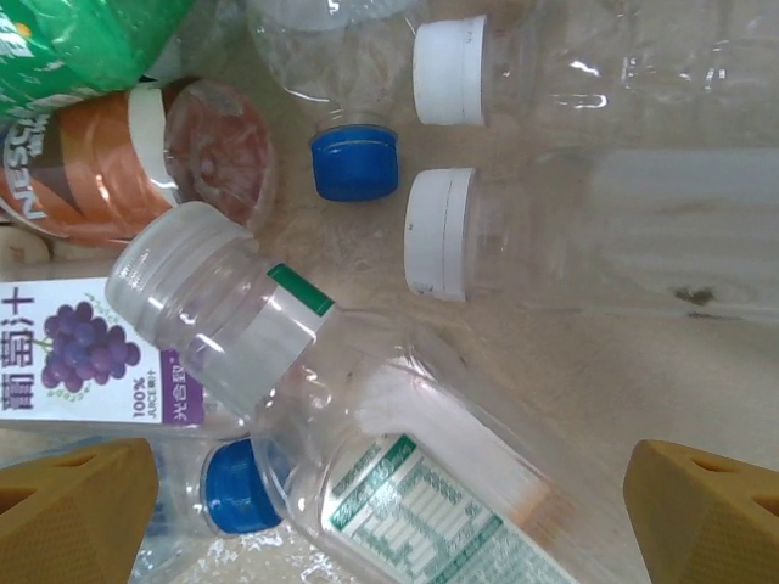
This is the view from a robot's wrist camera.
Can you tell me which is farther away, the brown bottle at x=122, y=164 or the grape-label bottle at x=85, y=359? Use a full sentence.
Answer:
Of the pair the brown bottle at x=122, y=164 and the grape-label bottle at x=85, y=359, the one farther out is the grape-label bottle.
Would the blue cap go between two walls 1.5 centimetres apart? Write 1 for yes and 0 for no.
Answer:
0
What's the range from the camera to the blue cap? Use a full sentence.
Answer:
The blue cap is at a depth of 16.5 centimetres.
